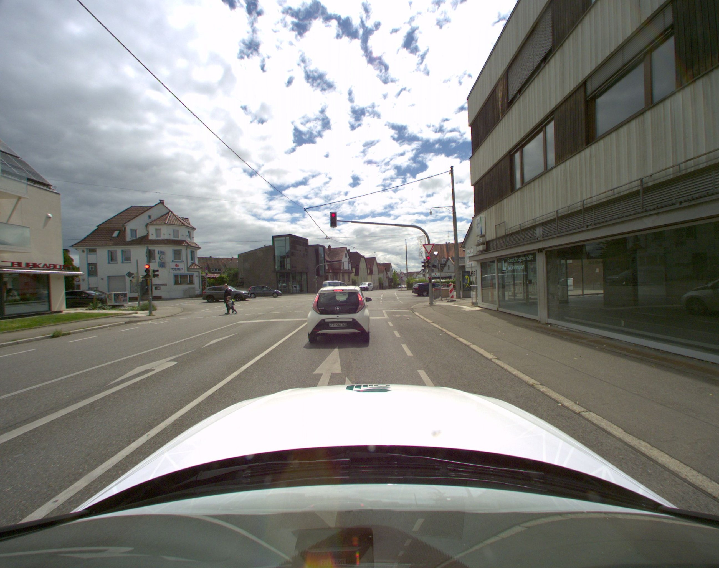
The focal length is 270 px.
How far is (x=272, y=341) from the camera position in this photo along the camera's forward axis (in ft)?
24.0

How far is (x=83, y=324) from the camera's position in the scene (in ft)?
41.1

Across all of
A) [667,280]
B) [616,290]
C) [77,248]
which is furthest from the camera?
[77,248]

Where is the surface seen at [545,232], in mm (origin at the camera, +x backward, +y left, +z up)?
(-8198, -5502, 1495)

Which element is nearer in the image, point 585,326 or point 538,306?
point 585,326

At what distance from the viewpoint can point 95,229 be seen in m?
36.6

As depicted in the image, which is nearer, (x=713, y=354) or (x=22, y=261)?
(x=713, y=354)

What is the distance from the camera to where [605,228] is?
5.72m

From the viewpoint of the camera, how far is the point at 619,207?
5.74m

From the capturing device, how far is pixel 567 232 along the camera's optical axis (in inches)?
286

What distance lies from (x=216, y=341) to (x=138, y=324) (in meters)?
9.11

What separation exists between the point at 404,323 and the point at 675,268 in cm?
928

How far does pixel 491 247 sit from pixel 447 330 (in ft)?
18.1

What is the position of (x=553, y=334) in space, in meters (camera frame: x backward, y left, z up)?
(-6.87, -4.83, -1.32)

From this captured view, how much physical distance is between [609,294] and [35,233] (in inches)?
1158

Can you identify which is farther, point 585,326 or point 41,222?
point 41,222

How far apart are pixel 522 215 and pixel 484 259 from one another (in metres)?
3.72

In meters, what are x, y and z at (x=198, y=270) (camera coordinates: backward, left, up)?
(-39.00, 24.13, 1.64)

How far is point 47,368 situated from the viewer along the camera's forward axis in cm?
570

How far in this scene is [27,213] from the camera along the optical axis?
15023mm

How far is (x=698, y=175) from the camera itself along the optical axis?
171 inches

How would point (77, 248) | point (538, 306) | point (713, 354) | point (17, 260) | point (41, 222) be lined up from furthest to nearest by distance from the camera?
point (77, 248) → point (41, 222) → point (17, 260) → point (538, 306) → point (713, 354)

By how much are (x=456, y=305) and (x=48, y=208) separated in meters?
24.7
